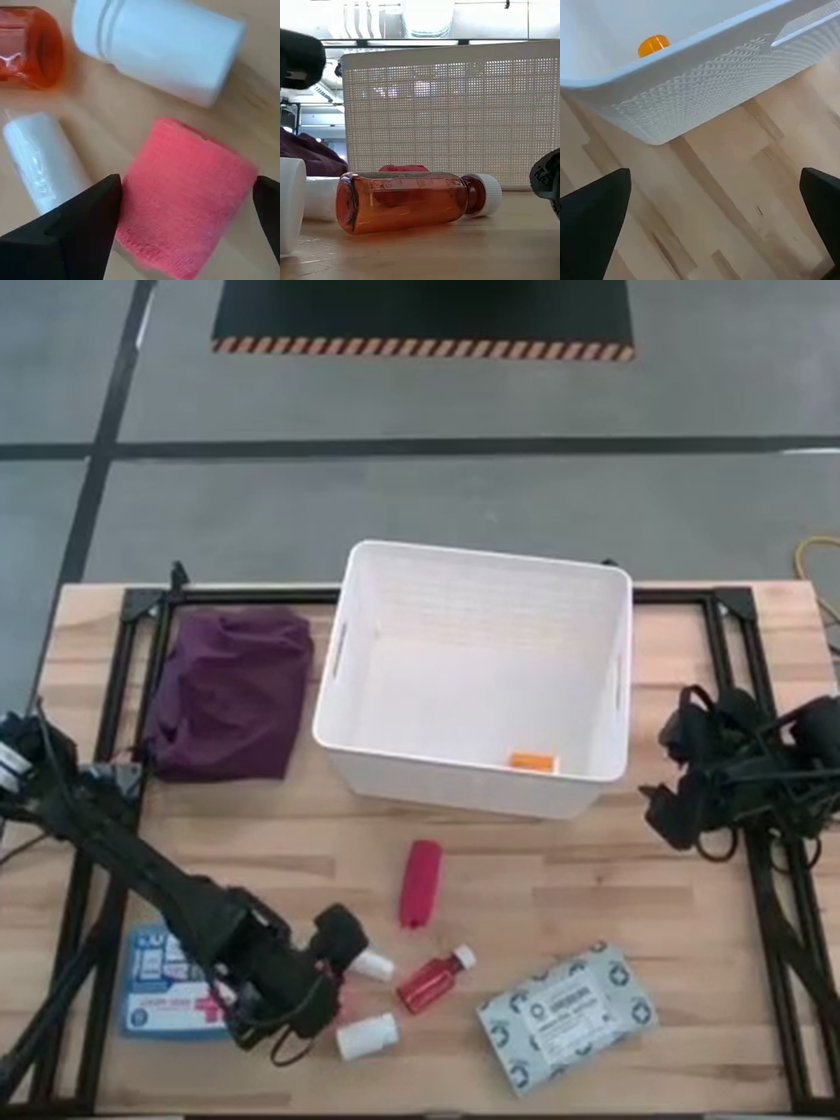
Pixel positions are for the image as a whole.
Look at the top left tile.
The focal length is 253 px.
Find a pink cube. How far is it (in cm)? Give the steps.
Pixel: (186, 198)
Opposite edges: (126, 172), (224, 229)
Size in pixels = sqrt((224 - 126)^2 + (229 - 172)^2) = 113 px
Physical size: about 4.5 cm
Distance from the camera = focal length * physical size / size in pixels = 253 * 4.5 / 113 = 10.1 cm
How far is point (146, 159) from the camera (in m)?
0.101
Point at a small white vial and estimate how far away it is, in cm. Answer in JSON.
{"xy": [42, 159], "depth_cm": 14.9}
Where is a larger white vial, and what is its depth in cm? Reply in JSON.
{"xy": [156, 43], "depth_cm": 12.1}
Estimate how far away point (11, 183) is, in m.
0.175
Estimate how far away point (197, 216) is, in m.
0.094
